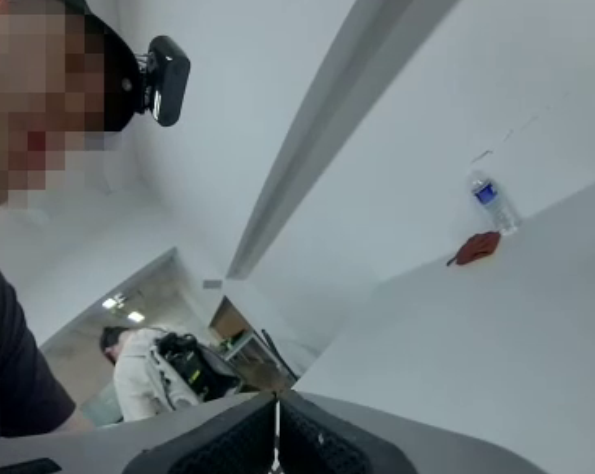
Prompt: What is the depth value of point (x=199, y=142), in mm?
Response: 1129

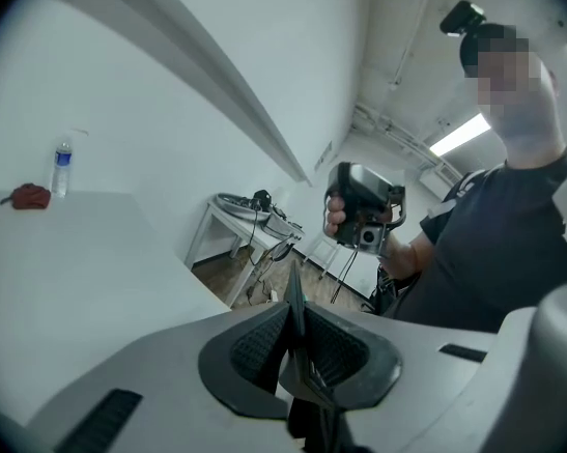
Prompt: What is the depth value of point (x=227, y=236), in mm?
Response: 1526

